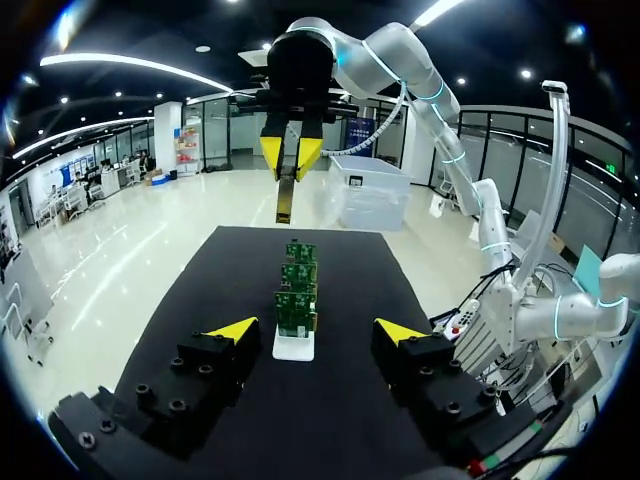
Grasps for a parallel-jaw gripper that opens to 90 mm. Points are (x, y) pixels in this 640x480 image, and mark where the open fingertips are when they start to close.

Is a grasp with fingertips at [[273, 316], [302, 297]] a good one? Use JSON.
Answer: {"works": true}

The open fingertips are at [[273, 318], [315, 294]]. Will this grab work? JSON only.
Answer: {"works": false, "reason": "slips"}

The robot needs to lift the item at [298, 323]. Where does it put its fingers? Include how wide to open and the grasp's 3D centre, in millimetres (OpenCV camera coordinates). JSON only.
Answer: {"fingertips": [[269, 303], [322, 303]], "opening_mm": 87, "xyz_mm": [-43, 99, 333]}

